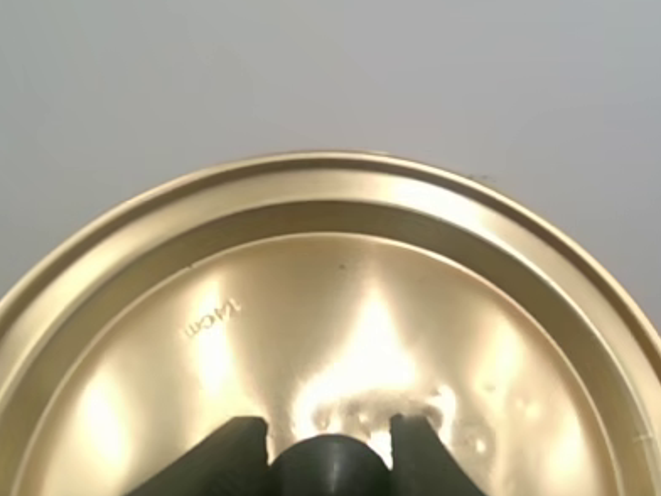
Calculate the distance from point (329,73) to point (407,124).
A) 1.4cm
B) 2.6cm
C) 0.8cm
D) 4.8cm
D
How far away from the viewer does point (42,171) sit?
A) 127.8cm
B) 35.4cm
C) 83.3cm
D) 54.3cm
B
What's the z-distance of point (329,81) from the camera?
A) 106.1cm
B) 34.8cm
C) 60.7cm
B
